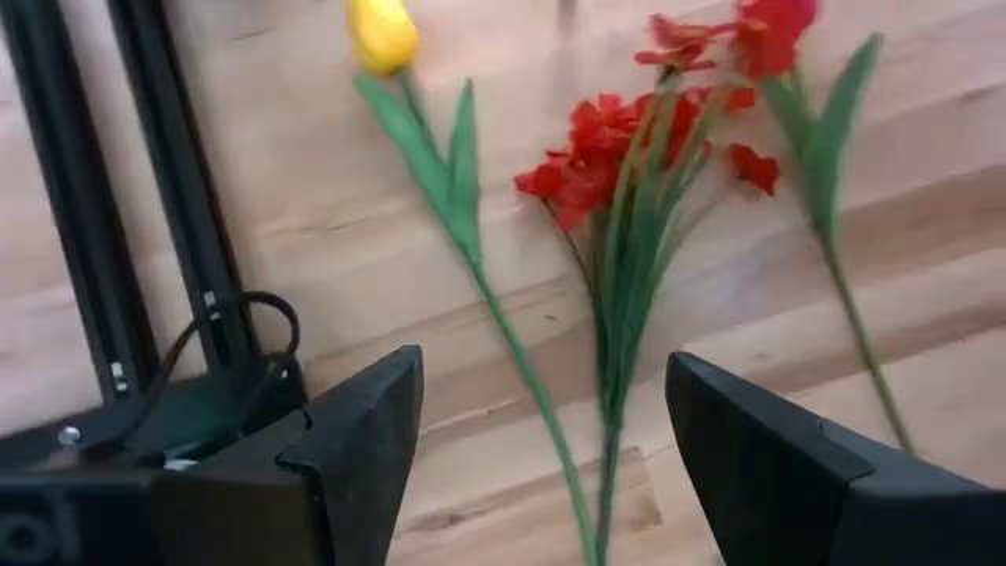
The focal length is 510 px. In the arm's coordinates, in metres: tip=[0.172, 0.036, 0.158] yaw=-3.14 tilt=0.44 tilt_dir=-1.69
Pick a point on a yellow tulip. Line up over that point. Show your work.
Yellow tulip: at (381, 33)
Where the gripper would land: (508, 350)
Offset right in the image ~ -0.066 m
Offset up in the image ~ 0.158 m
Image right, in the arm's axes = (cos(yaw), sin(yaw)) = (cos(-3.14), sin(-3.14)) = (-1.000, -0.002)
Image up, in the arm's axes = (-sin(yaw), cos(yaw)) = (0.002, -1.000)
Move = offset right * image right + offset up * image up = -0.066 * (-1.000, -0.002) + 0.158 * (0.002, -1.000) = (0.066, -0.158) m
New position = tip + move = (0.172, 0.036) + (0.066, -0.158) = (0.238, -0.122) m
Length of the move = sqrt(0.066**2 + (-0.158)**2) = 0.171 m
Lined up before the move (within 0.02 m)? 0.171 >= 0.02, so no
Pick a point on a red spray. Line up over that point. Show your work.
Red spray: at (629, 132)
Where the gripper would land: (508, 350)
Offset right in the image ~ 0.060 m
Offset up in the image ~ 0.111 m
Image right, in the arm's axes = (cos(yaw), sin(yaw)) = (cos(-3.14), sin(-3.14)) = (-1.000, -0.002)
Image up, in the arm's axes = (-sin(yaw), cos(yaw)) = (0.002, -1.000)
Move = offset right * image right + offset up * image up = 0.060 * (-1.000, -0.002) + 0.111 * (0.002, -1.000) = (-0.060, -0.111) m
New position = tip + move = (0.172, 0.036) + (-0.060, -0.111) = (0.112, -0.075) m
Length of the move = sqrt((-0.060)**2 + (-0.111)**2) = 0.126 m
Lined up before the move (within 0.02 m)? 0.126 >= 0.02, so no
